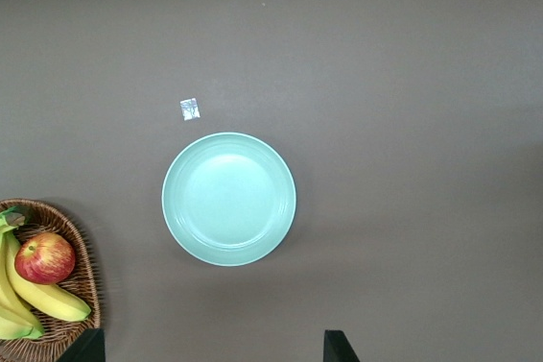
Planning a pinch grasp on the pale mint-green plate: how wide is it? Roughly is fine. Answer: 20 cm
